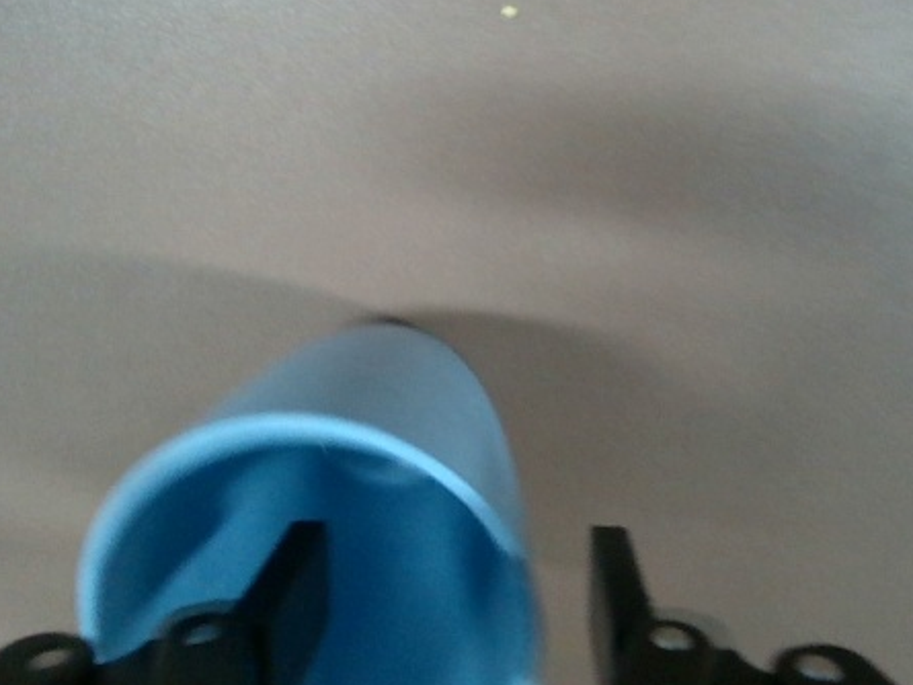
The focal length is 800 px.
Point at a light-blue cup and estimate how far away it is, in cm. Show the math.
Position in the image: (370, 435)
Edges: (83, 550), (526, 550)
Size in the image = 526 - 83 = 443 px
Actual size ≈ 7.7 cm
Distance = focal length * actual size / size in the image = 800 * 7.7 / 443 = 13.9 cm
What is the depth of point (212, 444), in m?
0.144
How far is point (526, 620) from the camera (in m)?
0.149
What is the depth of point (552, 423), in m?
0.236
